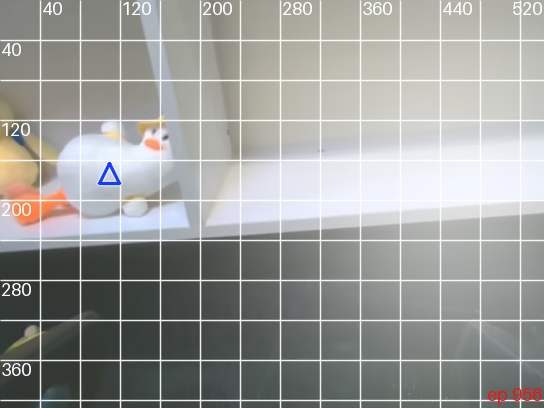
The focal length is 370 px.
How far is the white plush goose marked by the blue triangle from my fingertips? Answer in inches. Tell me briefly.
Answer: 11.1 in from the fingertips.
